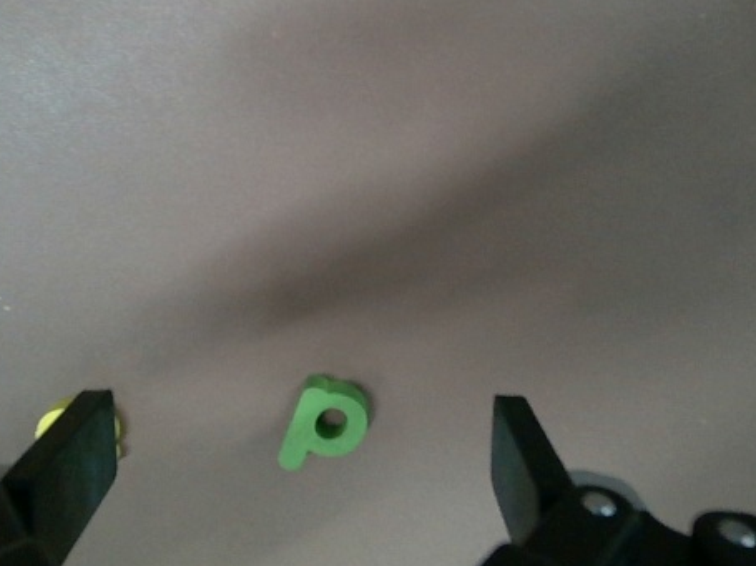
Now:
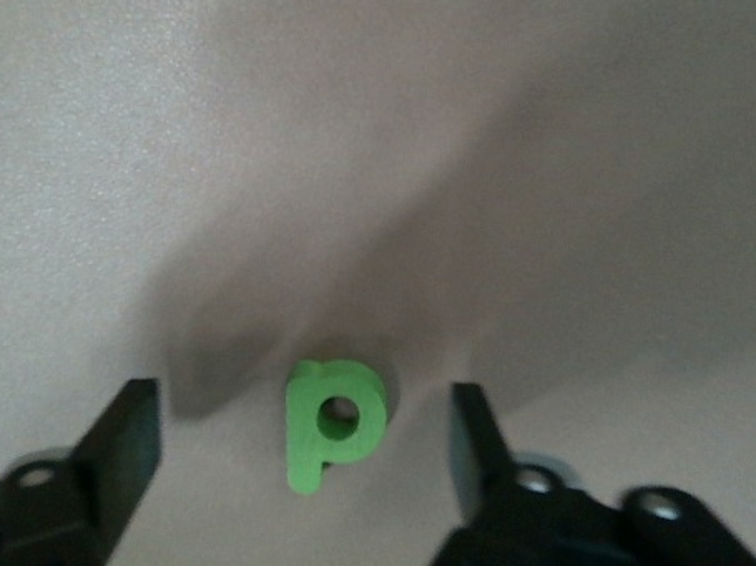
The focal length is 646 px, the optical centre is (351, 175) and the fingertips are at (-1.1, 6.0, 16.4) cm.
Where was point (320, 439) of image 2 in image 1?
[312, 435]
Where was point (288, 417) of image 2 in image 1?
[295, 414]
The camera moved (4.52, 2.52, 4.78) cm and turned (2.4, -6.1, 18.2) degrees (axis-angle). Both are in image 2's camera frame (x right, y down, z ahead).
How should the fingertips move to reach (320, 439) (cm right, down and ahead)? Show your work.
Match in image 1: (312, 435)
Lens distortion: small
Corrected for the turn = (312, 435) rotated by (-2.4, 6.1, -18.2) degrees = (469, 456)
Shift in x = 469 - 320 = 149 px
Pixels from centre = 469 - 351 = 118 px
Depth = (focal length · move right - pixels from centre · move ahead) / shift = (646 · 4.52 - 118 · 4.78) / 149 = (2919.92 - 564.04) / 149 = 2355.88 / 149 = 15.8 cm
Right of the camera = (x - centre x) · depth / focal length = (320 - 351) · 15.8 / 646 = -0.8 cm
Down from the camera = (y - centre y) · depth / focal length = (439 - 175) · 15.8 / 646 = 6.5 cm
Offset = (right, down, depth) - fingertips = (-0.8, 6.5, 15.8) - (-1.1, 6.0, 16.4) = (0.3, 0.5, -0.6) cm
Between the fingers? yes
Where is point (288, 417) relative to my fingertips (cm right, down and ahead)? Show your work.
Match in image 1: (295, 414)
Lens distortion: small
Corrected for the turn = (295, 414) rotated by (-2.4, 6.1, -18.2) degrees = (446, 440)
Shift in x = 446 - 288 = 158 px
Pixels from centre = 446 - 351 = 95 px
Depth = (focal length · move right - pixels from centre · move ahead) / shift = (646 · 4.52 - 95 · 4.78) / 158 = (2919.92 - 454.1) / 158 = 2465.82 / 158 = 15.6 cm
Right of the camera = (x - centre x) · depth / focal length = (288 - 351) · 15.6 / 646 = -1.5 cm
Down from the camera = (y - centre y) · depth / focal length = (417 - 175) · 15.6 / 646 = 5.8 cm
Offset = (right, down, depth) - fingertips = (-1.5, 5.8, 15.6) - (-1.1, 6.0, 16.4) = (-0.4, -0.2, -0.8) cm
Between the fingers? yes
